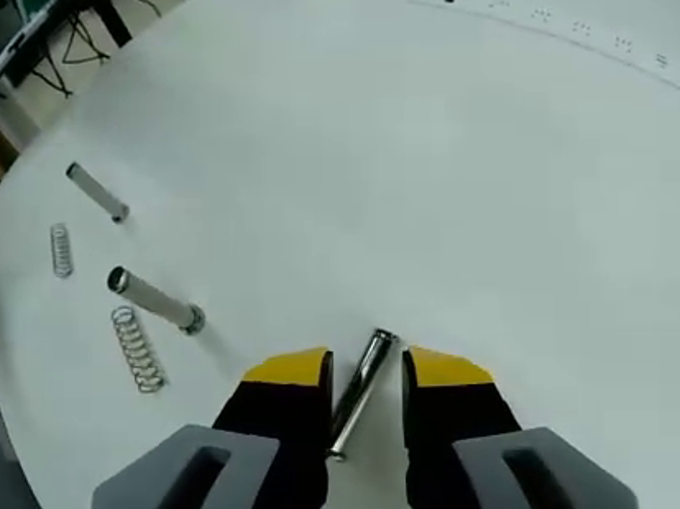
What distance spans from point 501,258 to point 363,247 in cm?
6.6

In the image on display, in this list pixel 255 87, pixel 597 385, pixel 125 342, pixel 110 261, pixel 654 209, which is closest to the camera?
pixel 597 385

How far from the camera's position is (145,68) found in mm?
345

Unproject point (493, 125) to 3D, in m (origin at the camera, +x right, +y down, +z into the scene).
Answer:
(0.092, -0.075, 0.182)

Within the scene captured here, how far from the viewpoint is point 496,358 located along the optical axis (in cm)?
13.1

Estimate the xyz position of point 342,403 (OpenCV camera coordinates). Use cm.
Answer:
(0.0, 6.2, 13.4)

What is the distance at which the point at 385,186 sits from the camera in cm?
18.2

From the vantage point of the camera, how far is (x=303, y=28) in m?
0.286

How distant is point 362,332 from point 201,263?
0.100m

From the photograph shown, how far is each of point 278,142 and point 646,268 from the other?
9.09 inches

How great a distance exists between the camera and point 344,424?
13.1 centimetres

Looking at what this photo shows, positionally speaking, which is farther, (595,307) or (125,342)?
(125,342)

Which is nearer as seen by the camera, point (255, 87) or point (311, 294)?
point (311, 294)

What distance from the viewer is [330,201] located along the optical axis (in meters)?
0.186

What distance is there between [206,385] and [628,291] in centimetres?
20.8

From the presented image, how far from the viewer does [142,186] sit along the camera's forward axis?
232 mm

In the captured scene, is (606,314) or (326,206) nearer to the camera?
(606,314)

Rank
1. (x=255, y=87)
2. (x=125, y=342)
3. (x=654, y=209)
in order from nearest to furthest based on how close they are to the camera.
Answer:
(x=654, y=209) < (x=125, y=342) < (x=255, y=87)

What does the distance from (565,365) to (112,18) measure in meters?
0.790

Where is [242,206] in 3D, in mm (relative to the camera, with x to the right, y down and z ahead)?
(-58, -28, 199)

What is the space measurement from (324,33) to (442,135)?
0.174m

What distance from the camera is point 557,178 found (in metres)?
0.158

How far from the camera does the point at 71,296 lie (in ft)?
0.665
